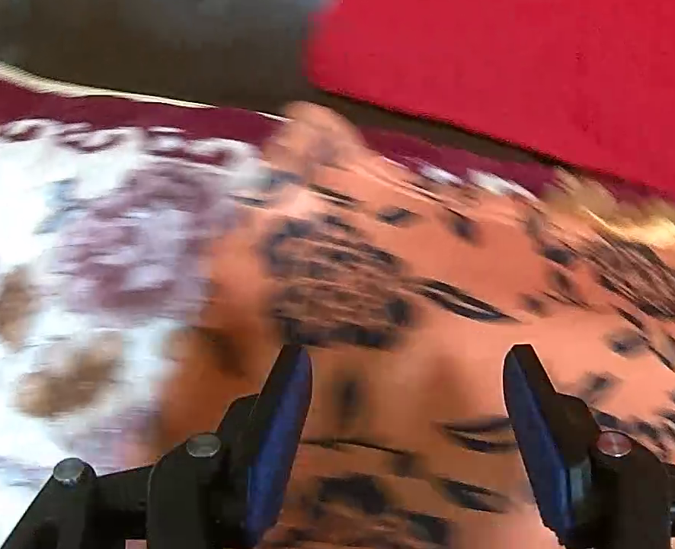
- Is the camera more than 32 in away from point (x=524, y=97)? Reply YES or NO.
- NO.
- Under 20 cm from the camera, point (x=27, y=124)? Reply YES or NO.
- NO.
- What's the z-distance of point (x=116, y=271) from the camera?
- About 26.0 cm.
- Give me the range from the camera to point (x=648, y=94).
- About 33.1 cm.
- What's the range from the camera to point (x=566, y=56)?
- About 33.6 cm.
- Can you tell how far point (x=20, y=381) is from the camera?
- About 20.8 cm.
